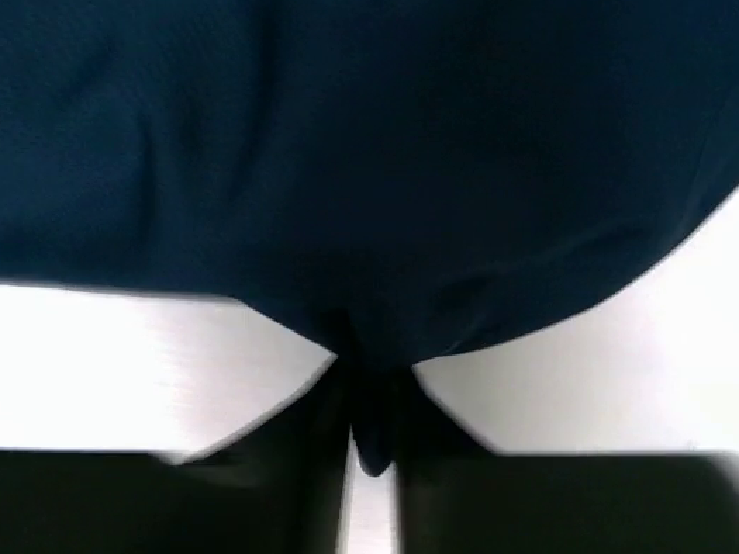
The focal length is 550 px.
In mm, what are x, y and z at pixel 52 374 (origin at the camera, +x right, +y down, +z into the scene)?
(-95, 29, 168)

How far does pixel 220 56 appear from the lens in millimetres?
112

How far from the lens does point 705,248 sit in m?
0.119

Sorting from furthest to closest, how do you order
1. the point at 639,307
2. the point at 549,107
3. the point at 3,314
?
1. the point at 3,314
2. the point at 639,307
3. the point at 549,107

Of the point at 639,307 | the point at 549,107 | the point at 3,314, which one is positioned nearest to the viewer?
the point at 549,107

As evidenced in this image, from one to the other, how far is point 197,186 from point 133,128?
1.8 centimetres

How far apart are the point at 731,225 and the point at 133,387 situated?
164mm

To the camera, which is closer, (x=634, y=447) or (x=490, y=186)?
(x=490, y=186)

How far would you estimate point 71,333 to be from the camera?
0.157 metres

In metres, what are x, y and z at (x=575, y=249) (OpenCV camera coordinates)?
(0.046, -0.006, 0.122)

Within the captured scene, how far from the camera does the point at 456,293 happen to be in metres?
0.132

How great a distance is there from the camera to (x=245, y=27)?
10.8 centimetres

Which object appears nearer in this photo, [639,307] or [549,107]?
[549,107]

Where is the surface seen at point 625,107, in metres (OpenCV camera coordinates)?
(0.050, -0.033, 0.105)

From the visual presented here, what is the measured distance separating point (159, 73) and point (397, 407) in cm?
8.2

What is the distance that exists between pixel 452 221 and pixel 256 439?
0.064 m

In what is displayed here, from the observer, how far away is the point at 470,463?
0.108 feet

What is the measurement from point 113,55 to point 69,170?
0.098 feet

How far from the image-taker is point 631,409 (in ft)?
0.488

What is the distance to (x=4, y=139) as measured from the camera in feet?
0.415

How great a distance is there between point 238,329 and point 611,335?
0.097 m

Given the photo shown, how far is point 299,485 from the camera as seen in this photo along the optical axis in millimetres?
61

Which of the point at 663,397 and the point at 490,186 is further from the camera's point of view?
the point at 663,397
